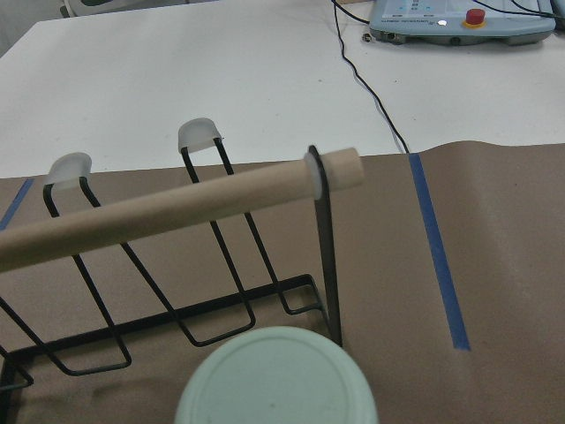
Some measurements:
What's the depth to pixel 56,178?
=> 18.9 cm
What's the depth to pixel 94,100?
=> 74.1 cm
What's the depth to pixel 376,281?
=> 31.0 cm
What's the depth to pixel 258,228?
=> 35.9 cm
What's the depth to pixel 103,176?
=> 43.2 cm
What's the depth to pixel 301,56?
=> 75.4 cm
